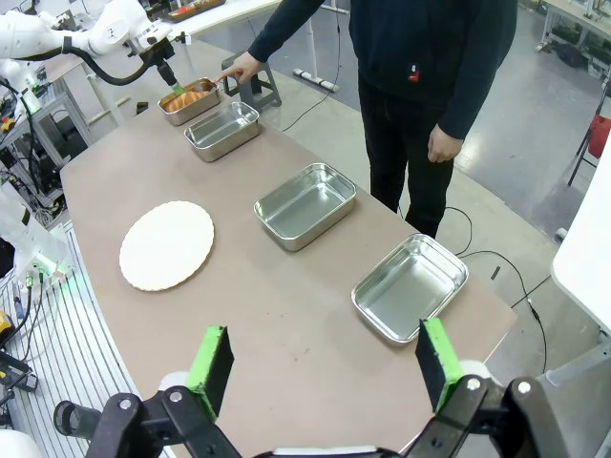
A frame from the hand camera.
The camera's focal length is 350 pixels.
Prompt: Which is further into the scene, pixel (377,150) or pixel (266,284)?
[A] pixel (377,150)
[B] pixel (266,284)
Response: A

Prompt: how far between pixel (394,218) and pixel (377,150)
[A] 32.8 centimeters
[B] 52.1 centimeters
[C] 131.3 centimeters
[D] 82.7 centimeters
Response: B

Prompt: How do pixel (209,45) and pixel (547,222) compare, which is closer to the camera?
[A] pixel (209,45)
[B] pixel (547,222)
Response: B

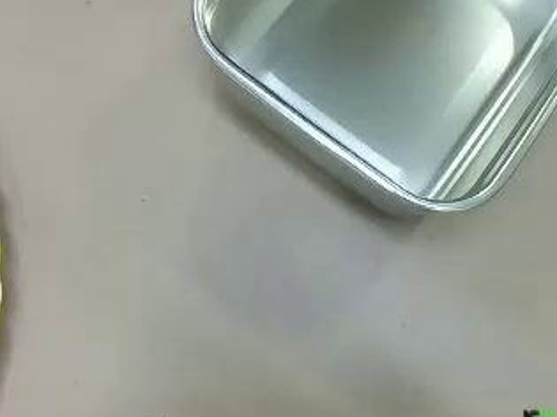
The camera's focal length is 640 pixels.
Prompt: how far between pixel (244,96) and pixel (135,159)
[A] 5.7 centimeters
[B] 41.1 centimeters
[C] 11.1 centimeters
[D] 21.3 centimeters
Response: A

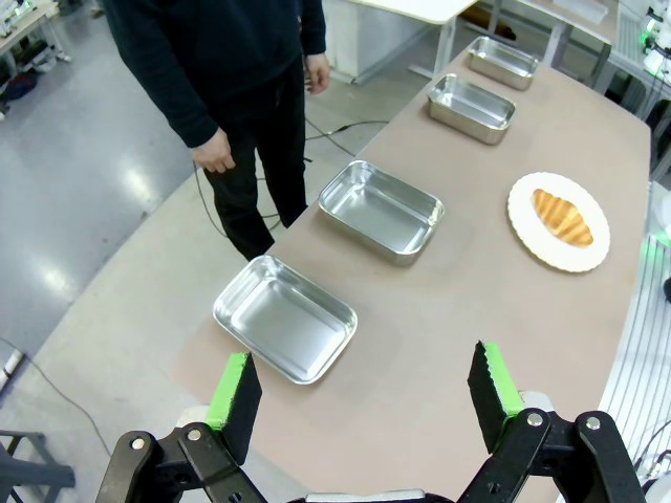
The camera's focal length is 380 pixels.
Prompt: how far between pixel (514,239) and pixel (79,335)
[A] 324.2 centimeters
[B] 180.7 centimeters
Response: B

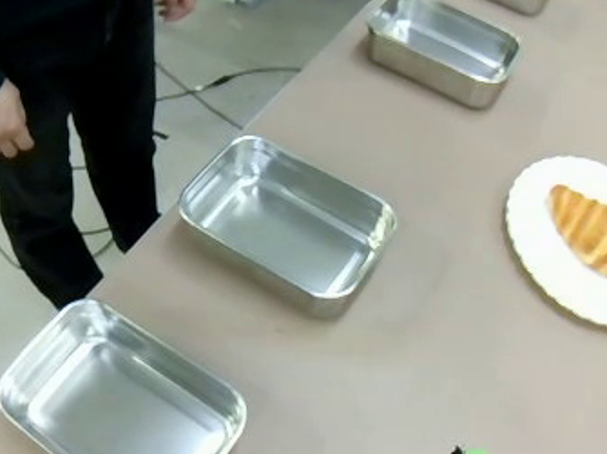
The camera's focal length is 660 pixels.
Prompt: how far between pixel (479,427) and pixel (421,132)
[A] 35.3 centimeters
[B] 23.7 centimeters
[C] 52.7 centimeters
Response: A

